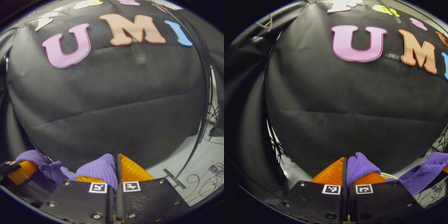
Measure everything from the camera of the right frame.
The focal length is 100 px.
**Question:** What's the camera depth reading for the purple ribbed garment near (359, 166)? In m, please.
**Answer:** About 0.103 m from the camera.

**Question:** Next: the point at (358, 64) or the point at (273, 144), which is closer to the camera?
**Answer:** The point at (358, 64), I think.

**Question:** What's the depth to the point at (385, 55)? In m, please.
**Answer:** It's 0.360 m away.

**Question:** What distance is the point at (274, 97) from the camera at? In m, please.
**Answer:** Approximately 0.430 m.

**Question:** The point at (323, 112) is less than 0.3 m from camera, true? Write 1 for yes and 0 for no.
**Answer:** 0

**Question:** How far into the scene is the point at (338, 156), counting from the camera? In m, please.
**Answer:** About 0.514 m.

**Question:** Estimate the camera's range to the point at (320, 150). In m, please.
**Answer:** The depth is 0.509 m.

